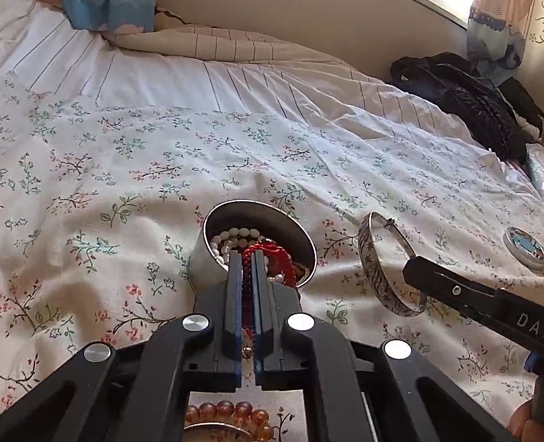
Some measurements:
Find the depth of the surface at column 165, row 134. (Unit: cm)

41.8 centimetres.

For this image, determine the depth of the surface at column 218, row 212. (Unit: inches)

10.4 inches.

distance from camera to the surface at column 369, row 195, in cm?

41.6 centimetres.

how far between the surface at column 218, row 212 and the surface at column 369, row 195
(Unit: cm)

23.5 centimetres.

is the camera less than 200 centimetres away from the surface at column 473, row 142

Yes.

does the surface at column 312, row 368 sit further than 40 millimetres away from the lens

Yes.

